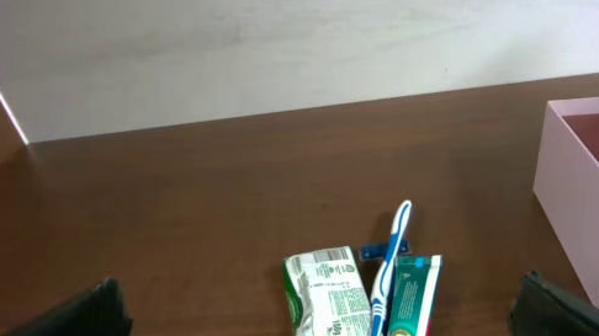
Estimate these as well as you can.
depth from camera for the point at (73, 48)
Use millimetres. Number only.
606
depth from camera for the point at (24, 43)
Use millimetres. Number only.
608
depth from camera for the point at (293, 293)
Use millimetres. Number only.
290
